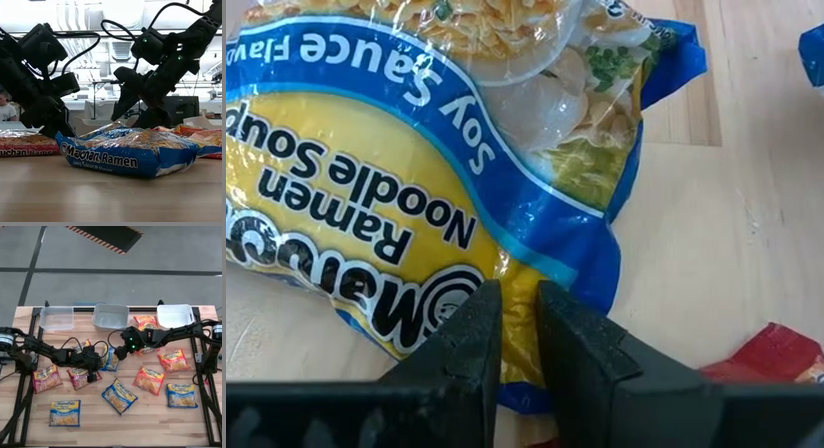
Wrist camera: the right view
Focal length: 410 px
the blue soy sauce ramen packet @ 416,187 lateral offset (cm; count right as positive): -2.4
